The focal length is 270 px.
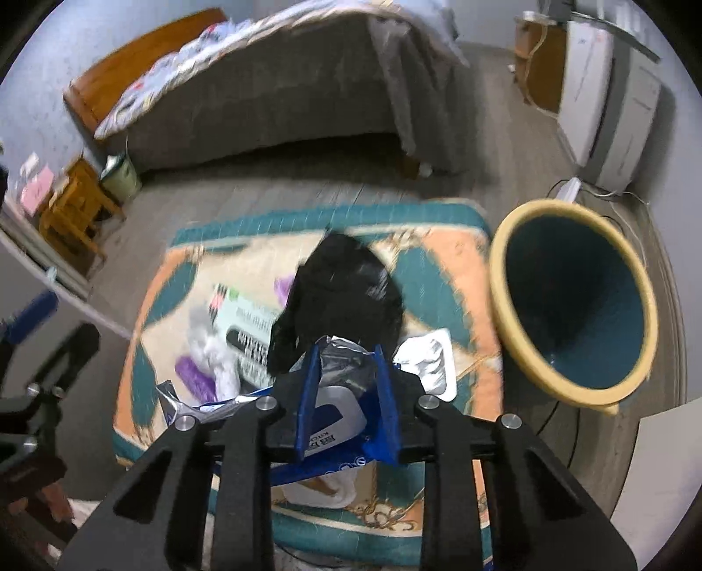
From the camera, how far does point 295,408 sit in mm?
78

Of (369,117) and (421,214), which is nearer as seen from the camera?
(421,214)

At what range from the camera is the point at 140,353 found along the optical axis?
0.321 meters

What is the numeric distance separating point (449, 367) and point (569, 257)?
275mm

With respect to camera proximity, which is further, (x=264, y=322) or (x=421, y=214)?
(x=421, y=214)

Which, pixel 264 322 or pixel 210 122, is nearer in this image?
pixel 264 322

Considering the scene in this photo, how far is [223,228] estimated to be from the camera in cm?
39.7

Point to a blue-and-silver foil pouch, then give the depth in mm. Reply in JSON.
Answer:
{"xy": [338, 408], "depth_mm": 111}

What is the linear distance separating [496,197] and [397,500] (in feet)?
2.380

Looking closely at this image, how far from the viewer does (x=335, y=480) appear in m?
0.182

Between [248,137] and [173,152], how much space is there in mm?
536

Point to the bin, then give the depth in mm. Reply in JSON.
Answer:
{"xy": [570, 303], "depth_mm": 341}

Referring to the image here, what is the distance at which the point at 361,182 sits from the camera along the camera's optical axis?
2.463ft

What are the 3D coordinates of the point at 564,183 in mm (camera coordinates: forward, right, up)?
(609, 701, 336)

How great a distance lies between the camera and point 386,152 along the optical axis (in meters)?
0.808

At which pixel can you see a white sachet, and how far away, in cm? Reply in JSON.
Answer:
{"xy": [425, 364], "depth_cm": 23.2}

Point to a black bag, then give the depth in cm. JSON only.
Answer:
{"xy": [338, 290], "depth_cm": 22.0}

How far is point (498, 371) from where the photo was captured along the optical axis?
21.9 cm

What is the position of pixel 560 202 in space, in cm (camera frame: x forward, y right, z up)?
(26.4, 28.5, 11.4)

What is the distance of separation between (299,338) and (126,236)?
4.474ft

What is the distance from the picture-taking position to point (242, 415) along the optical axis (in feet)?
0.229
